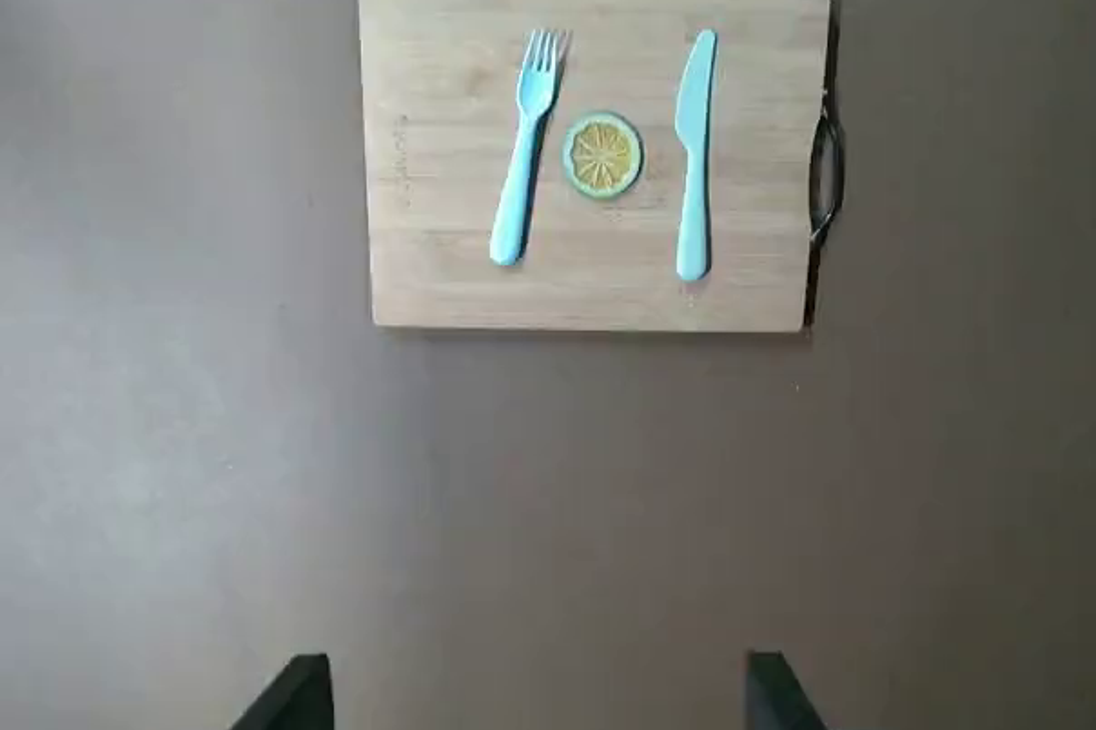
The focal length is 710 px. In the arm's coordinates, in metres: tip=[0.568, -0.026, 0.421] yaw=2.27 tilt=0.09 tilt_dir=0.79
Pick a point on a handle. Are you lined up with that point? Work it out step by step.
Handle: at (505, 246)
Spot straight below the gripper: (569, 372)
Offset right in the picture ~ -0.046 m
Offset up in the picture ~ 0.099 m
Picture right, in the arm's axes = (cos(yaw), sin(yaw)) = (cos(2.27), sin(2.27)) = (-0.644, 0.765)
Picture up, in the arm's axes = (-sin(yaw), cos(yaw)) = (-0.765, -0.644)
Move = offset right * picture right + offset up * picture up = -0.046 * (-0.644, 0.765) + 0.099 * (-0.765, -0.644) = (-0.046, -0.099) m
New position = tip + move = (0.568, -0.026) + (-0.046, -0.099) = (0.522, -0.125) m
Distance to move = sqrt((-0.046)**2 + (-0.099)**2) = 0.109 m
Lined up (within 0.02 m)? 0.109 >= 0.02, so no
